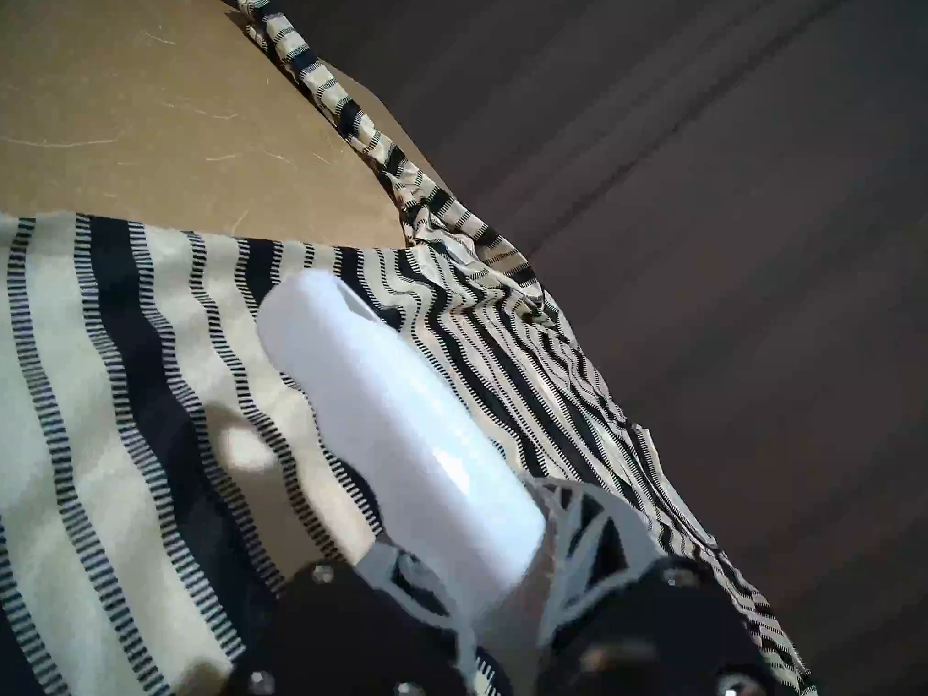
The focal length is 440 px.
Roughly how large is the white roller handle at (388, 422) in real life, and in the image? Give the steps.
Actual size ≈ 8.4 cm
Opposite edges: (281, 282), (514, 585)
Size in pixels = √((514 − 281)² + (585 − 282)²) = 382 px
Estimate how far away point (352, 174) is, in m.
0.30
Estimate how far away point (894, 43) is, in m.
0.77
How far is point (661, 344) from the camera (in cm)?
101.8
